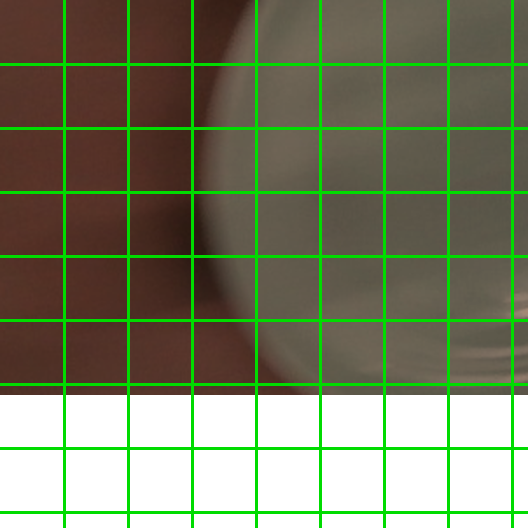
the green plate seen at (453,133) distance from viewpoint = 201 millimeters.
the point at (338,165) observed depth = 200 millimeters.
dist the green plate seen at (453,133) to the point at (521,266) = 54 millimeters.
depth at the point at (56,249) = 208 millimeters.
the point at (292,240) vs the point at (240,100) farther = The point at (292,240).
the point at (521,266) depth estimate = 225 millimeters.
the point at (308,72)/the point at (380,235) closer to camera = The point at (308,72).
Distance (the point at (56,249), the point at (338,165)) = 90 millimeters.
